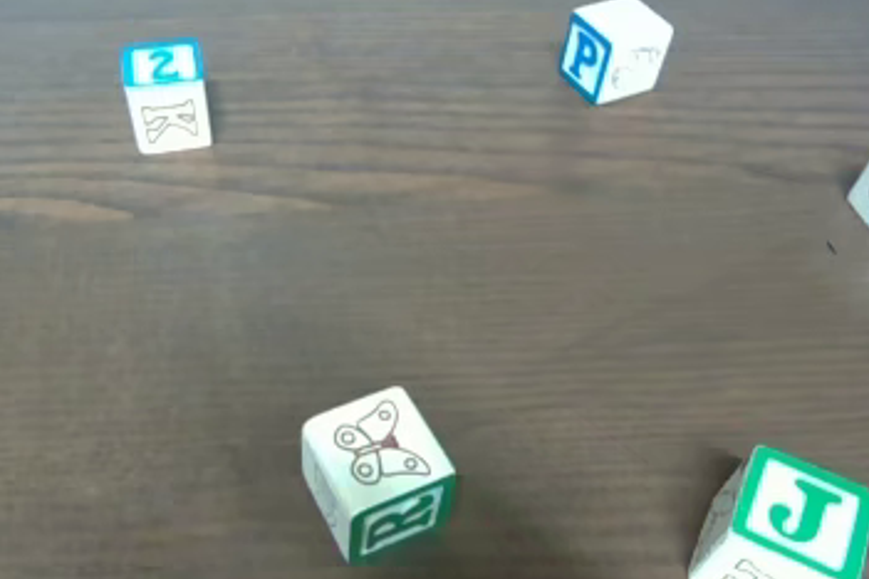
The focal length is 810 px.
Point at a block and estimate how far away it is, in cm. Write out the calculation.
Pixel: (377, 468)
Edges: (348, 404), (408, 540)
Size in the image = √((408 - 348)² + (540 - 404)²) = 149 px
Physical size ≈ 3.9 cm
Distance from the camera = focal length · physical size / size in the image = 810 · 3.9 / 149 = 21.2 cm
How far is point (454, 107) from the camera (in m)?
0.34
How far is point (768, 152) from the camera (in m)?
0.32
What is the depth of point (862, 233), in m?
0.29
